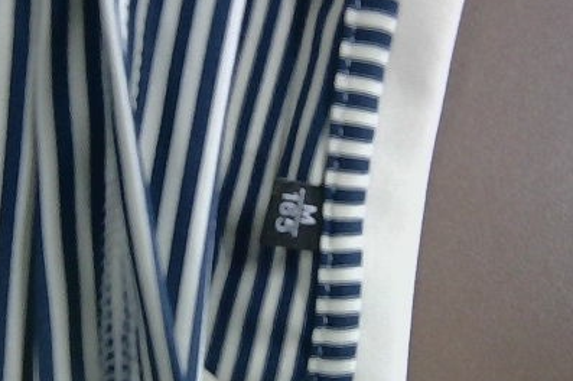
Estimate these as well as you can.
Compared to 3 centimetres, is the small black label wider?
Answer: No.
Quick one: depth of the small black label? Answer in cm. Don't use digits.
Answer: Fourteen centimetres.
